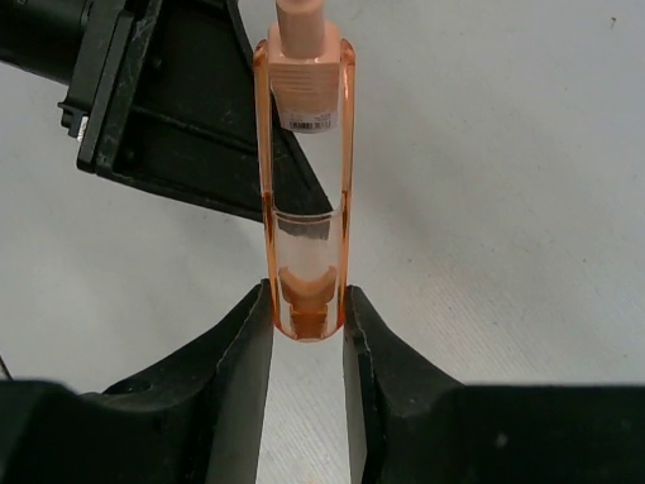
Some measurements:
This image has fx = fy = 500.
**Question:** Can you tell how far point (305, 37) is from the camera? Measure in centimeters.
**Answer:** About 12.1 centimeters from the camera.

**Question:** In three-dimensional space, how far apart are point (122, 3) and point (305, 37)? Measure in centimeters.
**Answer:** About 7.7 centimeters apart.

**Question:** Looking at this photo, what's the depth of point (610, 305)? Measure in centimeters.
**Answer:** I'd say 33.0 centimeters.

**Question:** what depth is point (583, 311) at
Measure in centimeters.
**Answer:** About 33.1 centimeters.

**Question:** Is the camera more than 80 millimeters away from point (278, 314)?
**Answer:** Yep

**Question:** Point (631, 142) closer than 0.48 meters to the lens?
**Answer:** Yep

